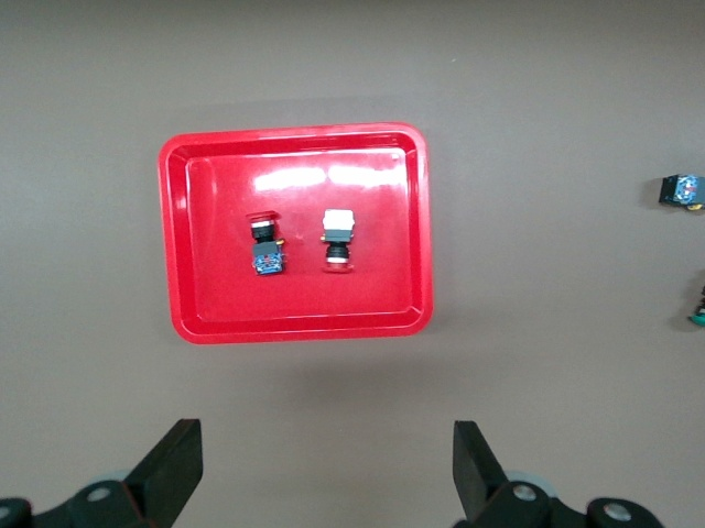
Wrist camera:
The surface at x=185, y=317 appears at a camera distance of 0.541 m.
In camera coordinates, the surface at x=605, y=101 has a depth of 0.534 m.
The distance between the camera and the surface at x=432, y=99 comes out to 0.537 m.
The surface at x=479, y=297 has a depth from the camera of 0.560 m.
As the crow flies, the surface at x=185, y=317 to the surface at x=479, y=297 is 0.380 m.
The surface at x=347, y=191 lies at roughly 0.548 m from the camera.
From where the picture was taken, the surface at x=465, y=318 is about 0.563 m away.
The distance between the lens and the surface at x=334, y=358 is 0.570 m.
